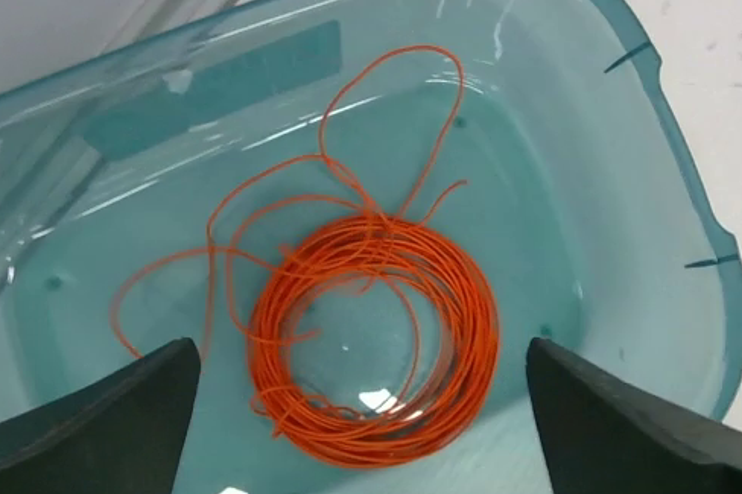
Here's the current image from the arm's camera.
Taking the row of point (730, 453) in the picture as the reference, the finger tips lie above it.
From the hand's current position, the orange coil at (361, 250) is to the right.
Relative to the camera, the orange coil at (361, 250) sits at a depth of 32.7 cm.
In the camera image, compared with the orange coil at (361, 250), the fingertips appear lower.
